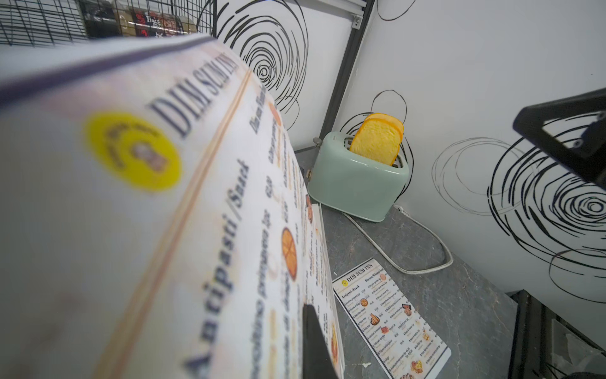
Q: Depth of the mint toaster seen at <357, 183> from the viewer (inches)? Digits only.
A: 20.5
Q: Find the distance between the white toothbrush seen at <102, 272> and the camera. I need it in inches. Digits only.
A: Not in frame.
Q: Now determine: the spot at <353, 68> or the spot at <343, 277>, which is farther from the camera?
A: spot at <353, 68>
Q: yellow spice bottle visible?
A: No.
Q: At which pixel can you see a bread slice, and how far away, in inches?
A: <377, 137>, 19.2 in
